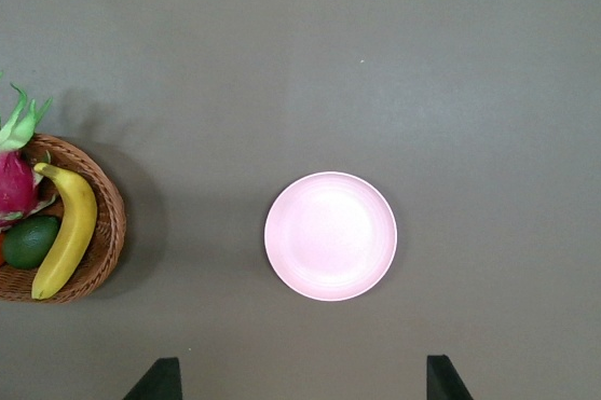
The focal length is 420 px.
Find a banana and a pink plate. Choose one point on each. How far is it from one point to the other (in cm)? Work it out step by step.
Banana: at (78, 223), depth ≈ 58.9 cm
Pink plate: at (330, 229), depth ≈ 63.7 cm
Offset in the image plane ≈ 35.9 cm
Depth offset = 63.7 − 58.9 = 4.8 cm
Straight-line distance = √(offset in the image plane² + depth offset²) = √(35.9² + 4.8²) = 36.2 cm
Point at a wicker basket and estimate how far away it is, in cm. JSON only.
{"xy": [7, 283], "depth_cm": 61.3}
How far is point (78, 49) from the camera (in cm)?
60.8
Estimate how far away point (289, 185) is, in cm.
61.5
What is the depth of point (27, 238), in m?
0.581
